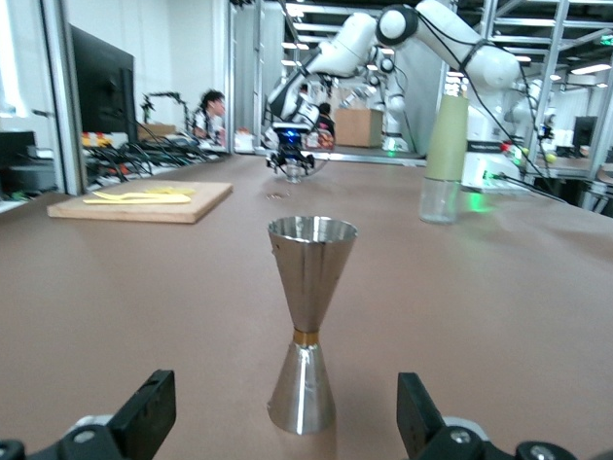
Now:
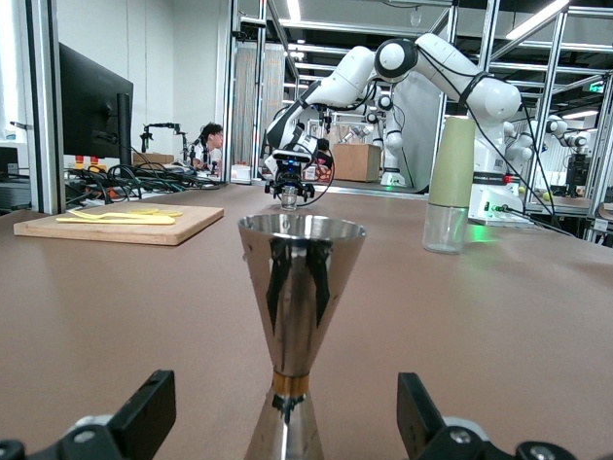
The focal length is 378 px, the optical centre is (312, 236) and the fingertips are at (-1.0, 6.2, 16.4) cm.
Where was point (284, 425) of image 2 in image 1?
[302, 365]
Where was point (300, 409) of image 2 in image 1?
[313, 355]
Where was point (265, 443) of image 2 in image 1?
[289, 377]
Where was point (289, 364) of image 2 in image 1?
[305, 323]
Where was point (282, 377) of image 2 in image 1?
[300, 333]
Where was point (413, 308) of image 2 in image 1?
[407, 277]
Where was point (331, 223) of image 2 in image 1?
[332, 223]
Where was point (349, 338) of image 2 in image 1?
[351, 303]
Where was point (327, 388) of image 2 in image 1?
[333, 341]
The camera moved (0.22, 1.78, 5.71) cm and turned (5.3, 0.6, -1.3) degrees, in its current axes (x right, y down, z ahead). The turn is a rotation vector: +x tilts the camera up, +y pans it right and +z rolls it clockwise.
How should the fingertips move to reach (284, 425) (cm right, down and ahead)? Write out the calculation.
Same point in image 1: (302, 365)
Lens distortion: small
With the camera's turn undone = (302, 365) rotated by (-5.3, -0.6, 1.3) degrees = (294, 405)
Shift in y = 405 - 425 = -20 px
Pixels from centre = 405 - 236 = 169 px
Depth = (focal length × move down - pixels from centre × move ahead) / shift = (378 × 1.78 - 169 × 5.71) / (-20) = (672.84 - 964.99) / (-20) = -292.15 / (-20) = 14.6 cm
Right of the camera = (x - centre x) × depth / focal length = (284 - 312) × 14.6 / 378 = -1.1 cm
Down from the camera = (y - centre y) × depth / focal length = (425 - 236) × 14.6 / 378 = 7.3 cm
Offset = (right, down, depth) - fingertips = (-1.1, 7.3, 14.6) - (-1.0, 6.2, 16.4) = (-0.1, 1.1, -1.8) cm
Would closing now pinch that exact spot? yes
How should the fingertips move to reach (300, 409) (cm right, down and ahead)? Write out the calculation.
Same point in image 1: (313, 355)
Lens distortion: small, but there's too little parallax to triangulate reliably
Estimated depth ≈ 15.0 cm
Right of the camera = (x - centre x) × depth / focal length = (300 - 312) × 15.0 / 378 = -0.5 cm
Down from the camera = (y - centre y) × depth / focal length = (409 - 236) × 15.0 / 378 = 6.9 cm
Offset = (right, down, depth) - fingertips = (-0.5, 6.9, 15.0) - (-1.0, 6.2, 16.4) = (0.5, 0.7, -1.4) cm
Would closing now pinch that exact spot? yes
